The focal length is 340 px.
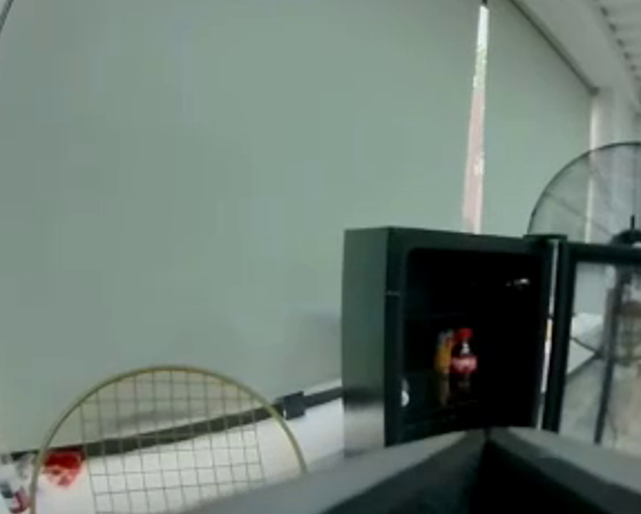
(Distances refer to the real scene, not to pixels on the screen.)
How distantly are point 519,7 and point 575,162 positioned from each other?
136.9 centimetres

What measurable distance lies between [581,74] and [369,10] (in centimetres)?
205.6

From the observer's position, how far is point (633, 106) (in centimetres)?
214.1

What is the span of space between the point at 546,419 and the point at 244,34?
129.1 cm

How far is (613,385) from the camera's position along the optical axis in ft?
1.73

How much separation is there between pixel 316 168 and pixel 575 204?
873 millimetres

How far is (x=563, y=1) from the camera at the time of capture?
4.583 ft

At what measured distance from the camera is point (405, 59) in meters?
1.21

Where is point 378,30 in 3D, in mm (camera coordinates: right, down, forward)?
(150, -845, 1144)

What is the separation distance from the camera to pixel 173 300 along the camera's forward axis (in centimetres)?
98.3

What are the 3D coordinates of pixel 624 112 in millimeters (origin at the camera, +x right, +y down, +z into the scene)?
(2576, -1407, 2050)

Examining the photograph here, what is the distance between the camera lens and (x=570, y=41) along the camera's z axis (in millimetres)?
1654

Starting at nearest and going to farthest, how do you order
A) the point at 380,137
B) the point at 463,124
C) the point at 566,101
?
the point at 380,137
the point at 463,124
the point at 566,101

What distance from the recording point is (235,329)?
1071mm

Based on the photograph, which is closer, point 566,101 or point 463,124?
point 463,124

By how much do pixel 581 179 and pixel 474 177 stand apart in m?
0.61

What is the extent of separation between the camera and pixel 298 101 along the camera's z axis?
41.92 inches

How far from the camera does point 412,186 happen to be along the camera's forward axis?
1.29 m

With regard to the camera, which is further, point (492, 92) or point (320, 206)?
point (492, 92)

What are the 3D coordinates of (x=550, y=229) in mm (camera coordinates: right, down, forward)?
(740, -101, 928)

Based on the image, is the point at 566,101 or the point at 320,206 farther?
the point at 566,101

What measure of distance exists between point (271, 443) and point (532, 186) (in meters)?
1.82

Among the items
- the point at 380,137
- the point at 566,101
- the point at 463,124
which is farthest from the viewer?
the point at 566,101
